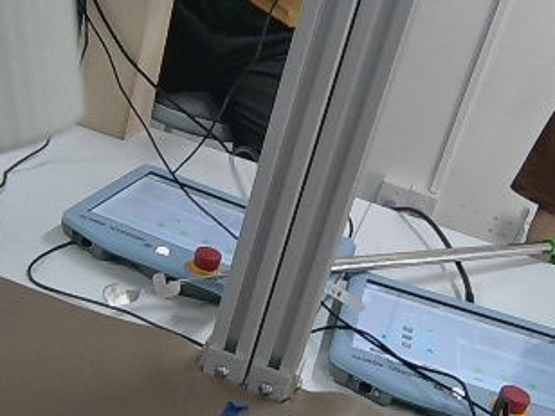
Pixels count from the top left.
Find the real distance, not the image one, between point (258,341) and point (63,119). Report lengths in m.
Roughly 0.420 meters.

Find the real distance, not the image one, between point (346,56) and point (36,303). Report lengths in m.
Roughly 0.294 meters.

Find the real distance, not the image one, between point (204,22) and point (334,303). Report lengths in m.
Roughly 0.816 meters.

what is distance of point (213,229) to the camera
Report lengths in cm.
The camera is 97.6 centimeters from point (213,229).

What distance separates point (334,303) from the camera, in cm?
88.3 centimeters from the camera.

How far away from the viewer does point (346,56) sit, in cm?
I'd say 48.0 centimeters.

